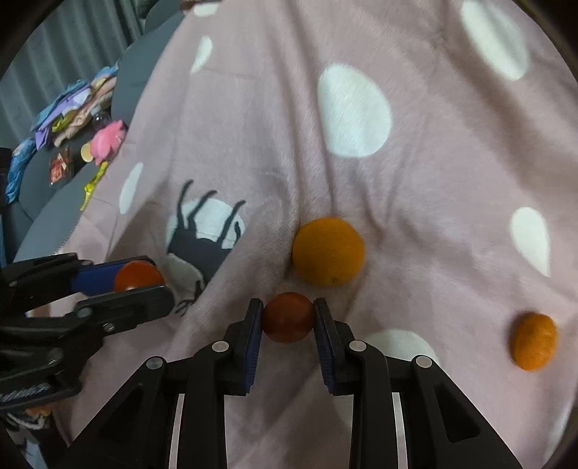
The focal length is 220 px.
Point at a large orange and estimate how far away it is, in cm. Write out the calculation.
Position in the image: (328, 248)
Edge pixels: (292, 252), (364, 252)
Size in the image = 364 - 292 = 72 px
Actual size ≈ 4.3 cm
Depth = focal length · actual size / size in the image = 220 · 4.3 / 72 = 13.1 cm
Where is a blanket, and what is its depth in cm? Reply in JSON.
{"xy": [422, 122], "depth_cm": 12.2}
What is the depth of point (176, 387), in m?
0.060
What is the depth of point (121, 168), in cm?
24.6
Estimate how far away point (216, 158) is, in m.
0.150
